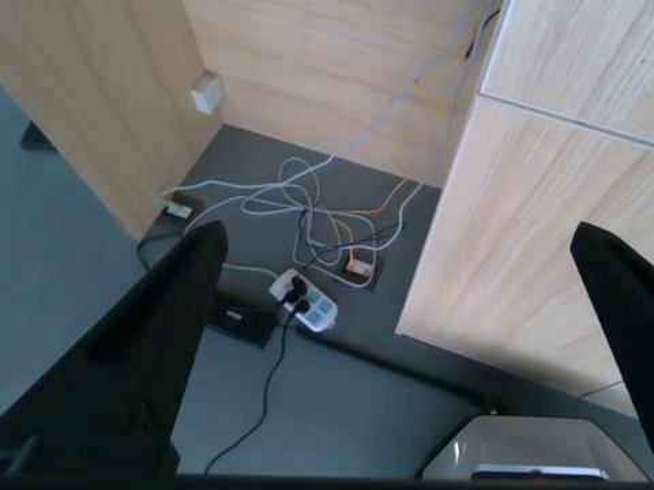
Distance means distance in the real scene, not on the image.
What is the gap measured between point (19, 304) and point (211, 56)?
71.8cm

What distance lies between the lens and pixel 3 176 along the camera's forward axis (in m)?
1.26

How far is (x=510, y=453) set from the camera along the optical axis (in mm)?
721

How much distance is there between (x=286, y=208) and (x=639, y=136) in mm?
862

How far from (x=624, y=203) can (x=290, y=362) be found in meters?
0.74

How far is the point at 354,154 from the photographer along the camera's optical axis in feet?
3.91

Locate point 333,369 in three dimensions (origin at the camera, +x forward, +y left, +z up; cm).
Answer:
(98.8, -1.6, -27.1)

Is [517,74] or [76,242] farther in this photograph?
[76,242]

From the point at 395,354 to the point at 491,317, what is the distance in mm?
293

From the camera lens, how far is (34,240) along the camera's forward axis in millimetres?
1171

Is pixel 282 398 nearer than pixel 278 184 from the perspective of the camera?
Yes

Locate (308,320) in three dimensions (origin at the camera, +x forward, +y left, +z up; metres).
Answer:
(1.020, 0.038, -0.169)

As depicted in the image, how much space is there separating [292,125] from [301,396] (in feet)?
2.21

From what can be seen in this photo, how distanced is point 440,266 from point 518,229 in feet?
0.53

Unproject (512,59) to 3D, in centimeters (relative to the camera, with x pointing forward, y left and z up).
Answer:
(36.9, -15.7, 15.6)

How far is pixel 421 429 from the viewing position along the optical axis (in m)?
0.93

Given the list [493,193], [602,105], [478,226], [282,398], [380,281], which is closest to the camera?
[602,105]

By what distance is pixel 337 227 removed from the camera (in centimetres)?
112.9

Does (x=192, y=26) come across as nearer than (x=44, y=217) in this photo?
Yes

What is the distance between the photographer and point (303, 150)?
1.24m

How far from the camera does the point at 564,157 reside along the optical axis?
0.43m

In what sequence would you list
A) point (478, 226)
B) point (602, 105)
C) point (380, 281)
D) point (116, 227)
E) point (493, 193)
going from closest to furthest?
point (602, 105) → point (493, 193) → point (478, 226) → point (380, 281) → point (116, 227)

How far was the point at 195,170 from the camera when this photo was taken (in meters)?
1.22
